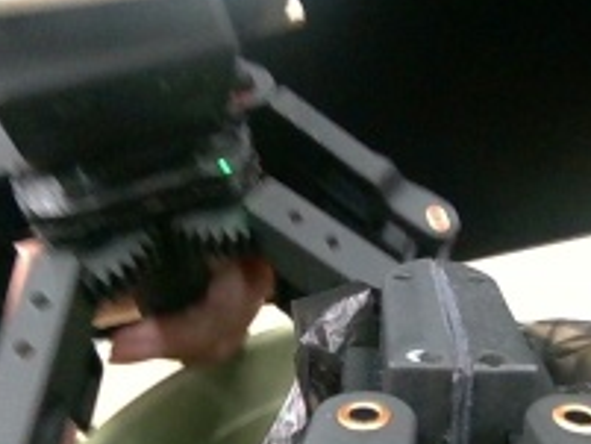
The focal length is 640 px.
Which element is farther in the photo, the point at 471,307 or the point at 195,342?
the point at 195,342

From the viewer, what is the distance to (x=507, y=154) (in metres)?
1.254

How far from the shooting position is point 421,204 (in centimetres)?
16.0

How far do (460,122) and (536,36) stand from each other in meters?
0.205

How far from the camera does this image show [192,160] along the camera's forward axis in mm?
153

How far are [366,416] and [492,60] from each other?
1193 millimetres

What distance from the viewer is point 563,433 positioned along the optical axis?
0.215ft

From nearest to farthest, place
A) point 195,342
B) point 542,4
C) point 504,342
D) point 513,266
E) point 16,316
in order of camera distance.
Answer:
point 504,342 → point 16,316 → point 195,342 → point 513,266 → point 542,4

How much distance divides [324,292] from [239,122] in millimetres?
50

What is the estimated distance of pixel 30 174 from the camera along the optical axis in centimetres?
14.7

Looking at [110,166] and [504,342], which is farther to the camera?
[110,166]

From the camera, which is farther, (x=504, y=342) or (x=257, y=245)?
(x=257, y=245)

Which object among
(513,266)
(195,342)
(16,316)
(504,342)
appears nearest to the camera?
(504,342)

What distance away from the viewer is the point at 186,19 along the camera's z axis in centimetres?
12.9

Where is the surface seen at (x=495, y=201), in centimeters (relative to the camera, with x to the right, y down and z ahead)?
(42.0, -4.3, 130.6)

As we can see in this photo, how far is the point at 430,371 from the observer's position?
0.079m

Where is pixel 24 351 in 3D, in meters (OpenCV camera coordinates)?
(-0.048, 0.023, 0.119)

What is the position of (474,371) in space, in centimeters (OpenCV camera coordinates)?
(2.3, 1.9, 7.7)

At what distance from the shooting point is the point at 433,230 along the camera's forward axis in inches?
6.17

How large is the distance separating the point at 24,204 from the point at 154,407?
102 millimetres

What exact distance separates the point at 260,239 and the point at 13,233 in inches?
2.32

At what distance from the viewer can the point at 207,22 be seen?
0.131 metres

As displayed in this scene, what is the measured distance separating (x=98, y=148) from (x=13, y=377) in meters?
0.052
